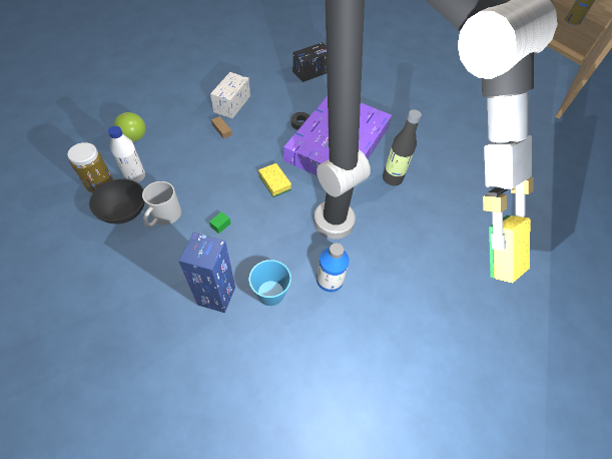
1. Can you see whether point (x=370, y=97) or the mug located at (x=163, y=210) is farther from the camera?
point (x=370, y=97)
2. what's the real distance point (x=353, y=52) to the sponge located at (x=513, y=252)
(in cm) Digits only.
40.5
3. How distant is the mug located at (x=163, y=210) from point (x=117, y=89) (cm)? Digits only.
58.4
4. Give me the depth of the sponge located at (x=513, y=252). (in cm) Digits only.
58.8
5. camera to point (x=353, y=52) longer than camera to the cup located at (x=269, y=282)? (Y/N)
N.
